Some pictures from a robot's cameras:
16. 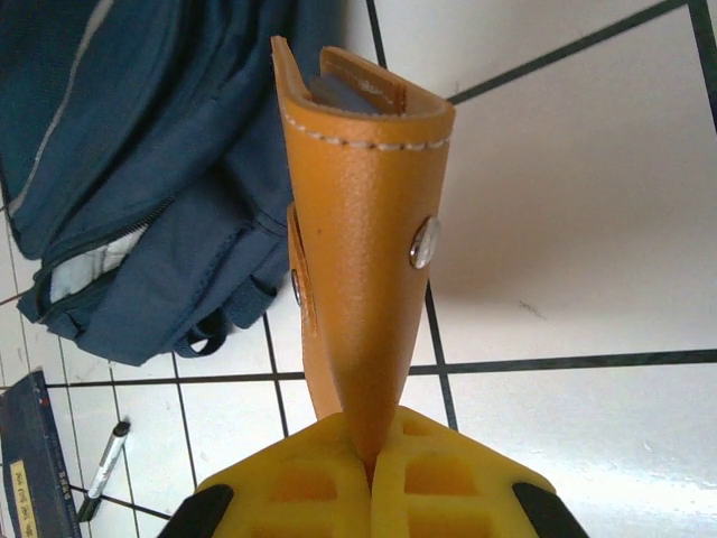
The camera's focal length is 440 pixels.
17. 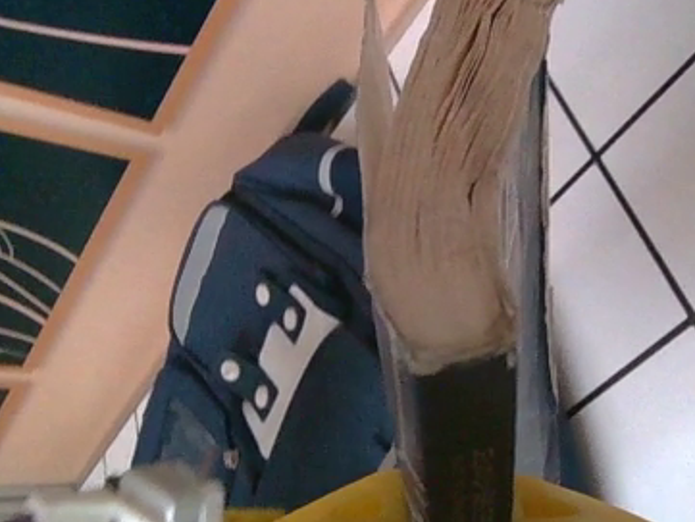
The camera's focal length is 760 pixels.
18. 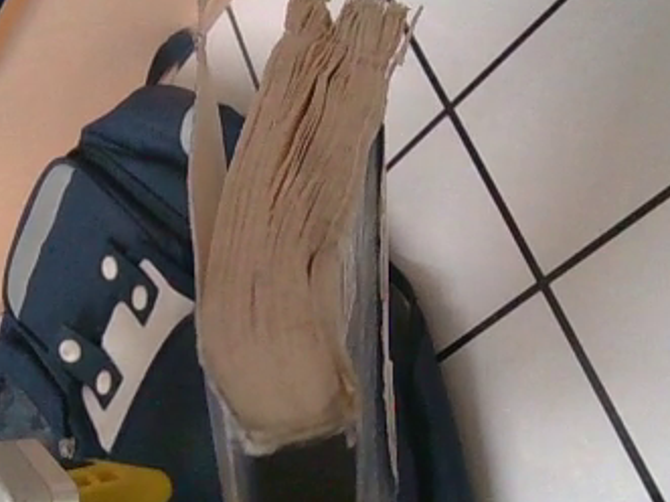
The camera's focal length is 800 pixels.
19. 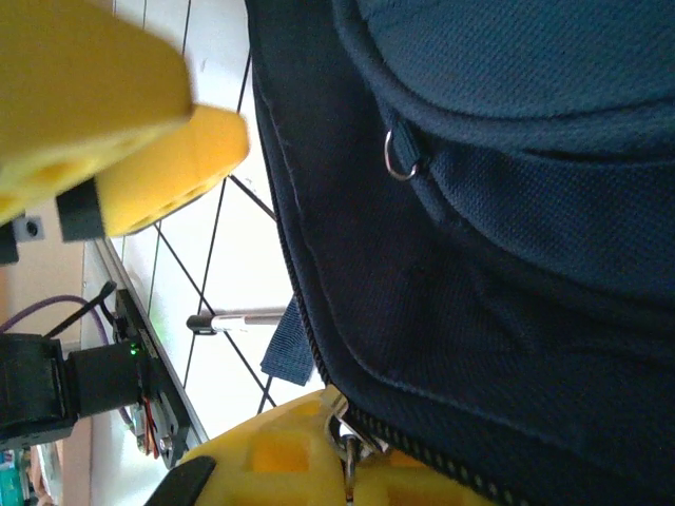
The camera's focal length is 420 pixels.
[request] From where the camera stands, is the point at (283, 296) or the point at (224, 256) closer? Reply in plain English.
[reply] The nearer to the camera, of the point at (283, 296) and the point at (224, 256), is the point at (283, 296).
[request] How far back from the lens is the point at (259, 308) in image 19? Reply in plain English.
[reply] Along the camera's viewing axis, the point at (259, 308) in image 19 is 24.9 centimeters out.
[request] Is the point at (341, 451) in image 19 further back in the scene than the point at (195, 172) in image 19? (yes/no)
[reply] no
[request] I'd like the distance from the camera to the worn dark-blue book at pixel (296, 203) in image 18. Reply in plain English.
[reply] From the lens, the worn dark-blue book at pixel (296, 203) in image 18 is about 6.7 centimeters away.
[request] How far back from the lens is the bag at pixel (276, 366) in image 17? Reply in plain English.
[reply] Relative to the camera, the bag at pixel (276, 366) in image 17 sits at a depth of 50.7 centimeters.
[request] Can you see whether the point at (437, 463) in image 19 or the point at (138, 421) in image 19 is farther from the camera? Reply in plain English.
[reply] Ranking the point at (437, 463) in image 19 and the point at (138, 421) in image 19 by depth, the farther comes out as the point at (138, 421) in image 19.
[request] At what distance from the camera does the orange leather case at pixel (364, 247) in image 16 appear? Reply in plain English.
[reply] The z-distance from the camera to the orange leather case at pixel (364, 247) in image 16 is 5.2 centimeters.
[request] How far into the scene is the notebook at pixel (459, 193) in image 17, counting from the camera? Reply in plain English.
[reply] Looking through the camera, the notebook at pixel (459, 193) in image 17 is about 6.3 centimeters away.
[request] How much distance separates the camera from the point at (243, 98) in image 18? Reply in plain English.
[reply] The camera is separated from the point at (243, 98) in image 18 by 50.2 centimeters.
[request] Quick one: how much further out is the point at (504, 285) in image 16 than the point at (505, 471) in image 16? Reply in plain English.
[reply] Seen from the camera, the point at (504, 285) in image 16 lies further off than the point at (505, 471) in image 16 by about 9.4 centimeters.
